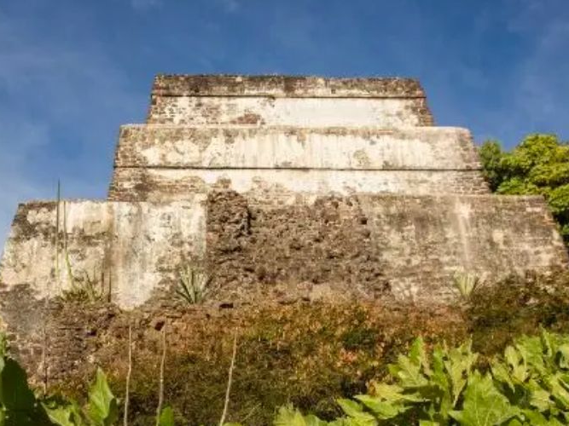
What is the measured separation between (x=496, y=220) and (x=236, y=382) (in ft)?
19.2

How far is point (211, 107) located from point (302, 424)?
43.1 ft

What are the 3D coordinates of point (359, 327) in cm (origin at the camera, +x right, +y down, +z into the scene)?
(82, 130, 834)

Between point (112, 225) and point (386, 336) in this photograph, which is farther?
point (112, 225)

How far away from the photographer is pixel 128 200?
1178 centimetres

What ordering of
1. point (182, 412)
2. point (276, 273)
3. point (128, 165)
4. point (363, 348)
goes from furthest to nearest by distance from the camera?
point (128, 165), point (276, 273), point (363, 348), point (182, 412)

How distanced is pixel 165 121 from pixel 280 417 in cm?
1275

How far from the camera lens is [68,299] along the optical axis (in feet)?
30.2

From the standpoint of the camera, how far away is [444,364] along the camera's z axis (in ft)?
7.77

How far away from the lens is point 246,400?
674cm

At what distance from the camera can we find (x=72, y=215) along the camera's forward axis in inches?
408

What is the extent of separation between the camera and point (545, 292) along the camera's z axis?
1002 centimetres

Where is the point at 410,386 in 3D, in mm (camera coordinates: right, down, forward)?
(368, 521, 2245)

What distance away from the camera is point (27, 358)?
8.68 meters

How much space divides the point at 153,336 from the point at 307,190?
232 inches

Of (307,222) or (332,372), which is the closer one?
(332,372)

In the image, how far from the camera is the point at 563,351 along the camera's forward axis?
2.80m

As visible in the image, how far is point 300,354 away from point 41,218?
187 inches

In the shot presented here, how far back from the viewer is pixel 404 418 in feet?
7.39

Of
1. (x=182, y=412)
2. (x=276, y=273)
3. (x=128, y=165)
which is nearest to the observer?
(x=182, y=412)

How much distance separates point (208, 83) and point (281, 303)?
7198 millimetres

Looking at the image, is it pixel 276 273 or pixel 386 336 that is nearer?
pixel 386 336

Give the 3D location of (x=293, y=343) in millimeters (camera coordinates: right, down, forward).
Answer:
(86, 1426, 7902)
